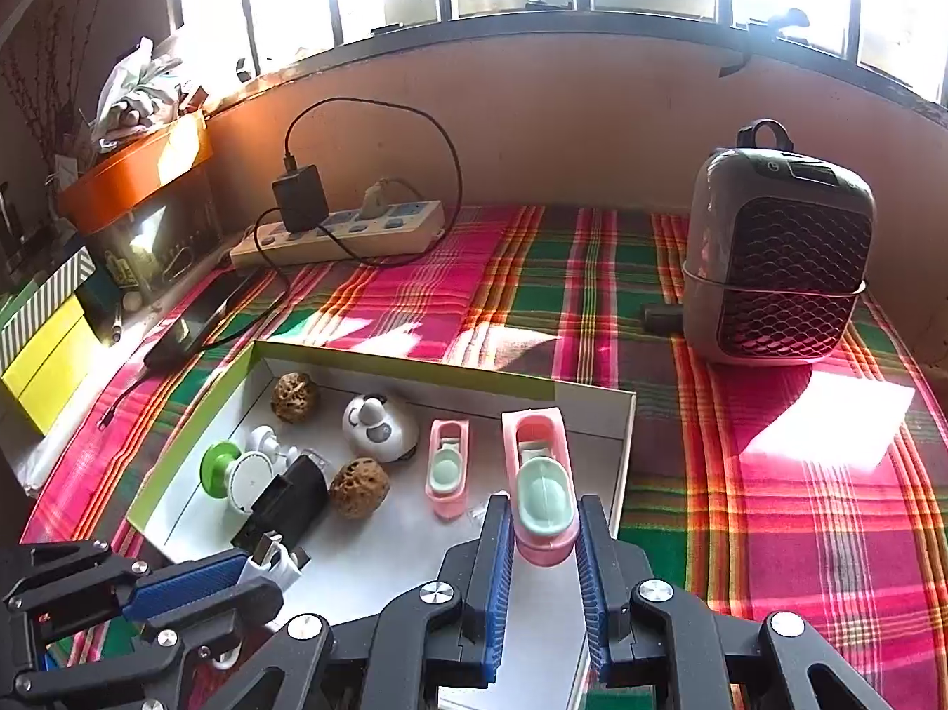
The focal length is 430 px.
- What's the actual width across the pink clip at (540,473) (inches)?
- About 0.7 inches
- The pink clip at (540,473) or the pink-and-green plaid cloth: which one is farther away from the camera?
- The pink-and-green plaid cloth
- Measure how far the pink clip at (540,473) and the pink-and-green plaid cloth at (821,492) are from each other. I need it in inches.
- About 6.6 inches
